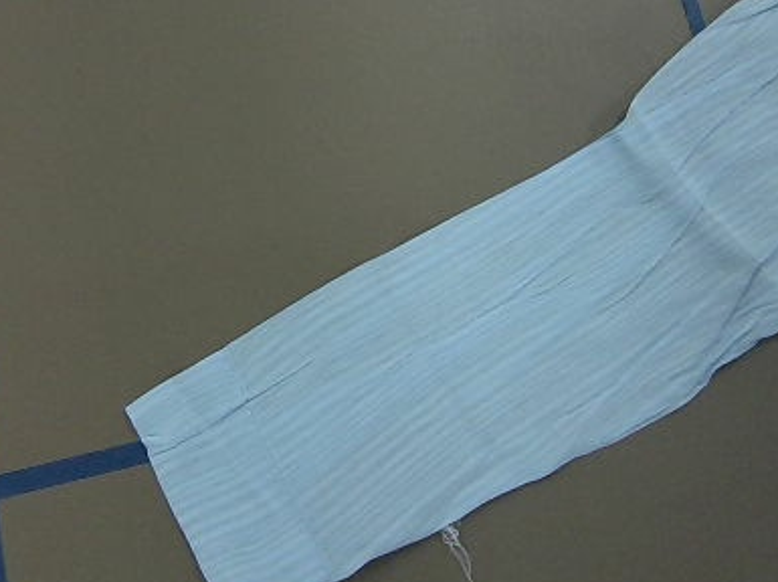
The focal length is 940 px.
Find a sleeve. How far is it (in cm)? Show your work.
Position in the image: (760, 190)
Edges: (499, 197), (653, 420)
Size in the image = √((653 − 499)² + (420 − 197)²) = 271 px
True size ≈ 13.1 cm
Depth = focal length × true size / size in the image = 940 × 13.1 / 271 = 45.4 cm
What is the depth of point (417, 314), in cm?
44.9
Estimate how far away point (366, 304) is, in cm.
44.6
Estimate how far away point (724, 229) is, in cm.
49.1
